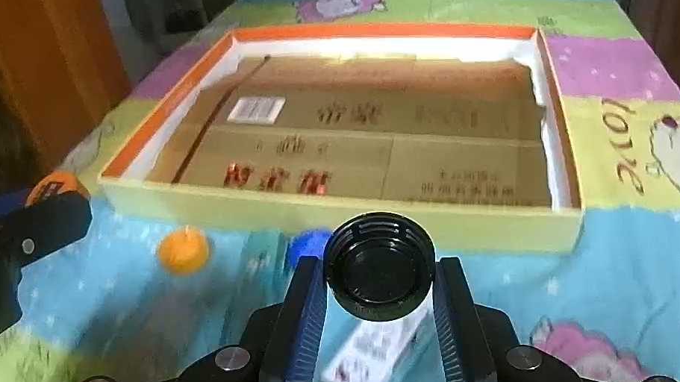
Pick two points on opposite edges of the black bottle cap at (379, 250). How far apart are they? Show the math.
Physical span ≈ 3.1 cm
Edge pixels: (379, 213), (379, 321)
Apparent span = 321 - 213 = 108 px
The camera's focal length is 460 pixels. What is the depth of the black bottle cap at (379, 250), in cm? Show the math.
Distance = focal length * physical span / apparent span = 460 * 3.1 / 108 = 13.2 cm
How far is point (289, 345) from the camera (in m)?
0.076
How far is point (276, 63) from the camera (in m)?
0.435
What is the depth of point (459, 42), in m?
0.407
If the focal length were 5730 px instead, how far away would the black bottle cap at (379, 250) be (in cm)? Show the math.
Distance = focal length * physical span / apparent span = 5730 * 3.1 / 108 = 164.5 cm
